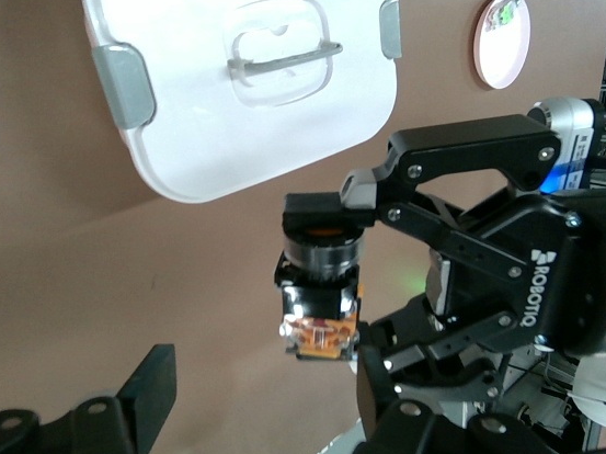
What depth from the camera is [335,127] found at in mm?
477

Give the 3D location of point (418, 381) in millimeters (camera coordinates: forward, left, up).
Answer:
(198, -53, -71)

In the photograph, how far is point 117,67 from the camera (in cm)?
32.3

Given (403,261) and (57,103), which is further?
(403,261)

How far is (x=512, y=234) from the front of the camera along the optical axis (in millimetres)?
175

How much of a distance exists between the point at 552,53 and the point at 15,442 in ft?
4.015

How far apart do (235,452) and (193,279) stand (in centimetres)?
35.1

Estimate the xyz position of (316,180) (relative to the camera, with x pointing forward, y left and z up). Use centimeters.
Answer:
(67.7, -2.1, 7.4)

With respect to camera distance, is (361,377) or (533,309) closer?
(361,377)

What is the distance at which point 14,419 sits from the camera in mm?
107

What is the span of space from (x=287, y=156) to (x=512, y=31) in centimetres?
67.9

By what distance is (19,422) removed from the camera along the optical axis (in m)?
0.105

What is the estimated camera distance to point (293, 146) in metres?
0.449

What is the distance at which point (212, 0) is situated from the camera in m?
0.356

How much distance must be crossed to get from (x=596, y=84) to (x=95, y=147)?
1.333 m

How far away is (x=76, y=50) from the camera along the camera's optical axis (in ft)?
1.425

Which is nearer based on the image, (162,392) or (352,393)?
(162,392)

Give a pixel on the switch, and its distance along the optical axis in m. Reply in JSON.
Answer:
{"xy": [319, 292], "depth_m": 0.177}
